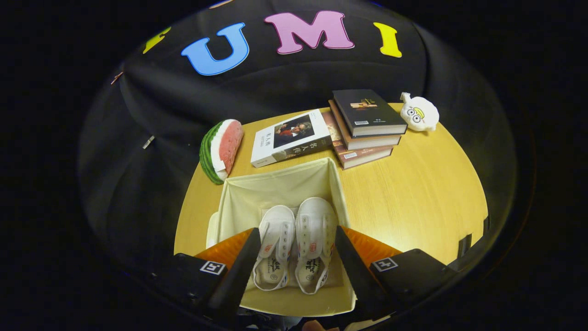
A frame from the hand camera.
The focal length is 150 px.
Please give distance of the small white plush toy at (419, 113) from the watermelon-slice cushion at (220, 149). Approx. 70.6 cm
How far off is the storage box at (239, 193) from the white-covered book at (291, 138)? Approx. 25.7 cm
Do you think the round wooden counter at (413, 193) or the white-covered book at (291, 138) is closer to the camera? The round wooden counter
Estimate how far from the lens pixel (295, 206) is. Approx. 31.4 cm
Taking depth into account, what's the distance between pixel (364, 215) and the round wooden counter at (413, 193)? Approx. 15.7 cm
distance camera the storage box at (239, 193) Approx. 26.8 cm
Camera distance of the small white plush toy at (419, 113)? Approx. 36.9 cm
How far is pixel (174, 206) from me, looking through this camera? Approx. 68.0 cm
